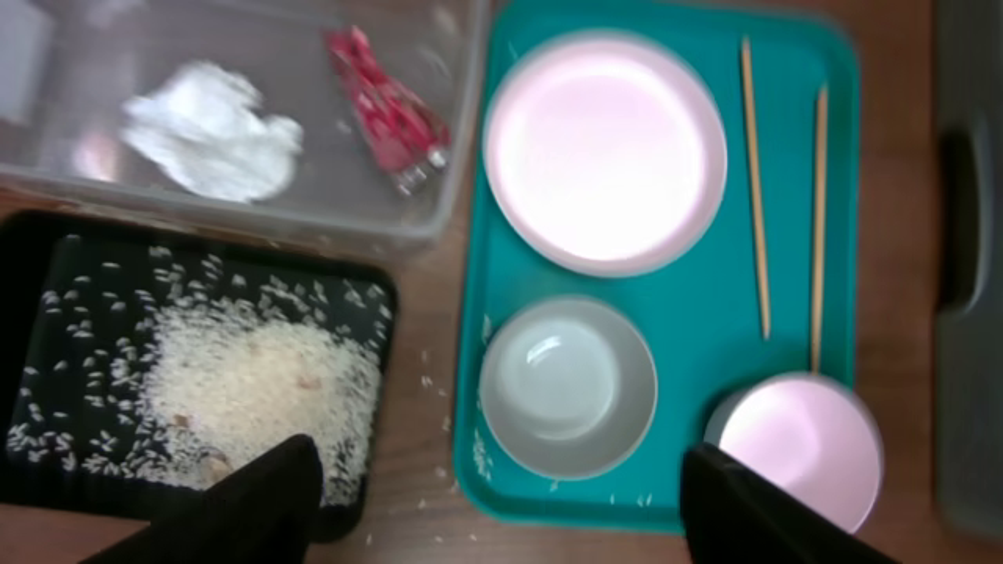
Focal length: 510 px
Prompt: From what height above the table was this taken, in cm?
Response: 38.8 centimetres

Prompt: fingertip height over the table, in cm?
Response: 29.1 centimetres

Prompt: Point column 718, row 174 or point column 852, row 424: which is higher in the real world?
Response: Point column 852, row 424

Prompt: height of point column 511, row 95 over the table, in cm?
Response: 1.7 centimetres

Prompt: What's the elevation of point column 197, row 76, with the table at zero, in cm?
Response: 4.7 centimetres

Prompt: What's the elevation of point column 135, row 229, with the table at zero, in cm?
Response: 0.0 centimetres

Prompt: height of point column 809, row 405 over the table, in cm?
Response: 2.6 centimetres

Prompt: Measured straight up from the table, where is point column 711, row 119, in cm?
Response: 2.0 centimetres

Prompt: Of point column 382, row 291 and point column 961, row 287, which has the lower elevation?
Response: Point column 382, row 291

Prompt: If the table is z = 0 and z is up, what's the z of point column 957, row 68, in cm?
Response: 2.0 centimetres

